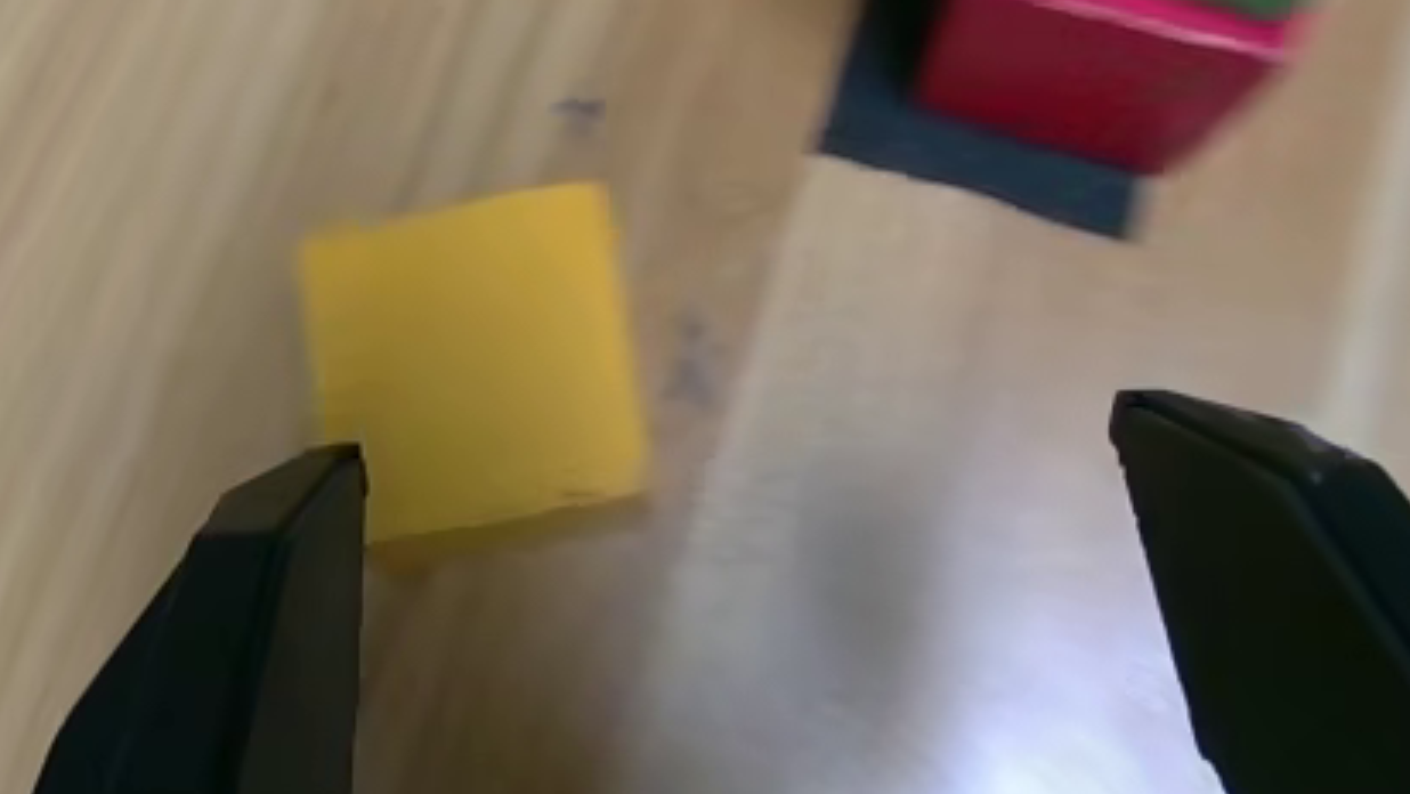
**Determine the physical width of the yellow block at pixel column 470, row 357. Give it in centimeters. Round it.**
4 centimeters

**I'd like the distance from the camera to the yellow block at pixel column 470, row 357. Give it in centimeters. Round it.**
The yellow block at pixel column 470, row 357 sits about 16 centimeters away.

